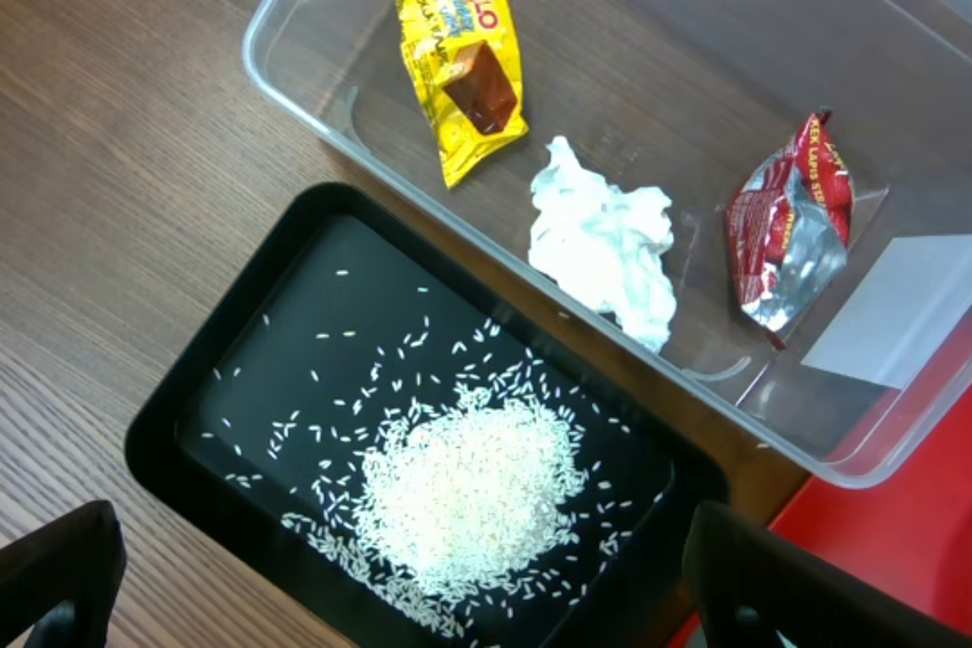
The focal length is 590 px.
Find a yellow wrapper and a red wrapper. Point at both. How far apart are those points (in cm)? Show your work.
Yellow wrapper: pixel (447, 26), depth ≈ 27.1 cm
Red wrapper: pixel (791, 207), depth ≈ 27.8 cm
Difference across the image ≈ 18.5 cm
Depth difference = 27.8 − 27.1 = 0.7 cm
Straight-line distance = √(difference across the image² + depth difference²) = √(18.5² + 0.7²) = 18.5 cm
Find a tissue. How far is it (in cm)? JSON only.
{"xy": [602, 227], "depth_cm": 29.6}
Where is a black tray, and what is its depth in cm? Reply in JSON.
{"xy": [238, 384], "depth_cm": 33.4}
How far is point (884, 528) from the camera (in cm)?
33.1
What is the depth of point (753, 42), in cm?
32.4
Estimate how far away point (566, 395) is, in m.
0.330
